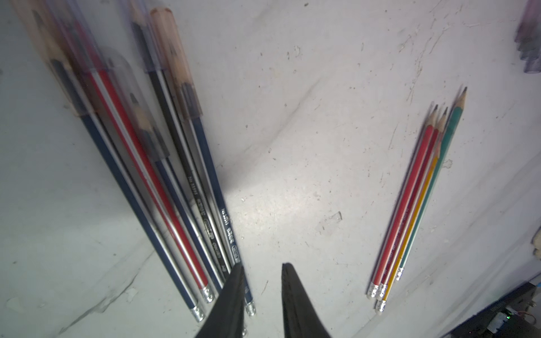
the green pencil at pixel (x=455, y=116) approach depth from the gripper tips (centimeters) = 10.4
the red pencil at pixel (x=401, y=214) forward separation from the fingertips along the gripper's axis (centimeters) = 7.8
lateral move to align with the red pencil at pixel (x=401, y=214) (centimeters; count right as positive) = +12.6
the green pencil at pixel (x=455, y=116) left-right relation to gripper = right
